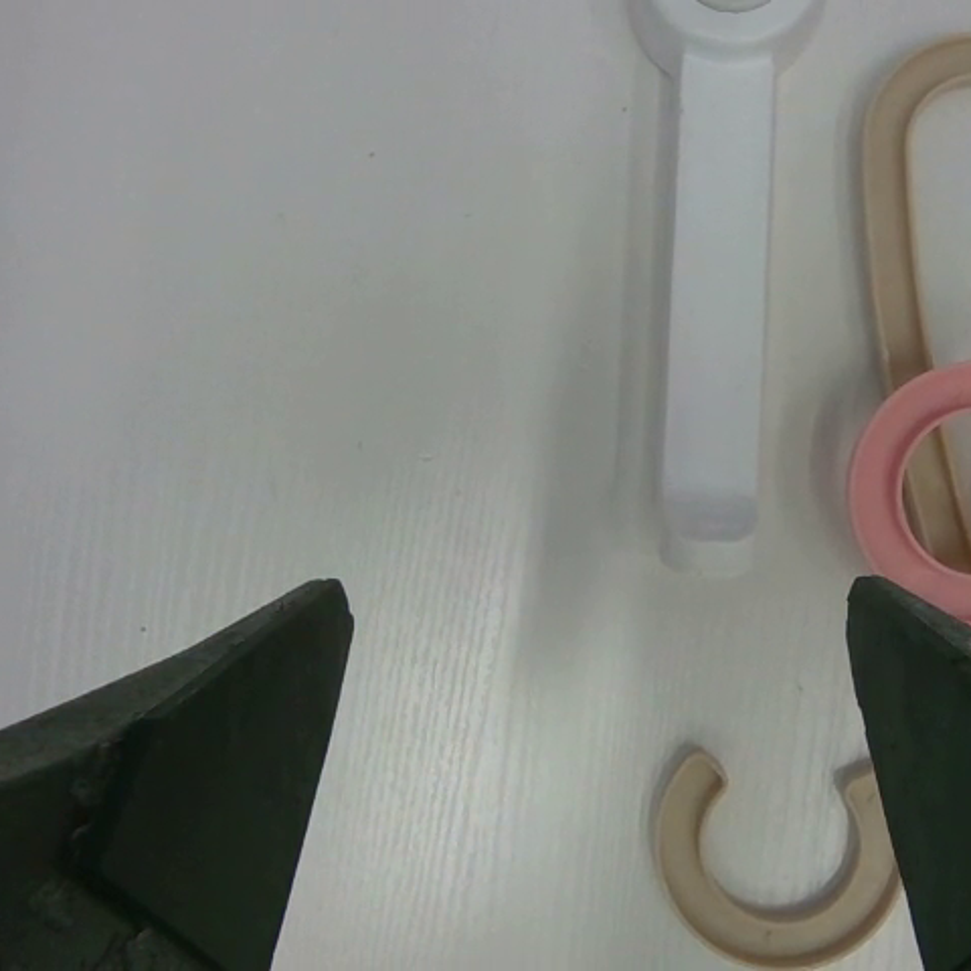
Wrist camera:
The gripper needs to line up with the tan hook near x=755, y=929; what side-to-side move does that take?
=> Probably 4.9 cm right.
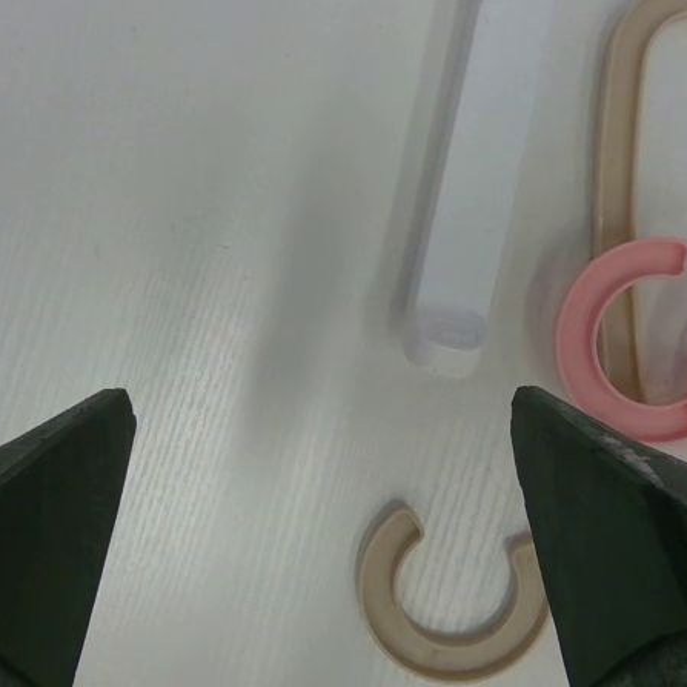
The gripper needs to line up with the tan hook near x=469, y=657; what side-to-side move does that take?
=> Probably 5.9 cm right.
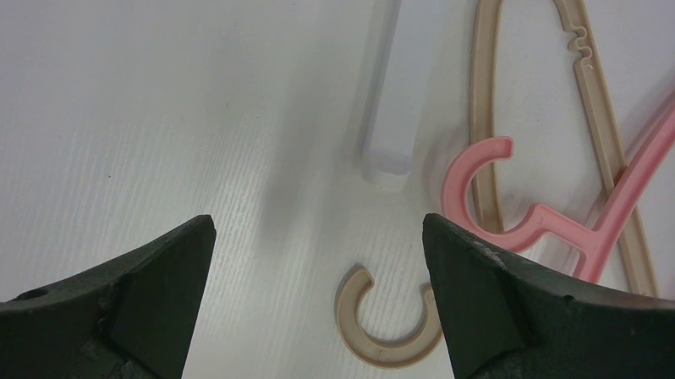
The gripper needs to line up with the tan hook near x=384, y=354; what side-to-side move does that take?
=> Probably 4.6 cm right.
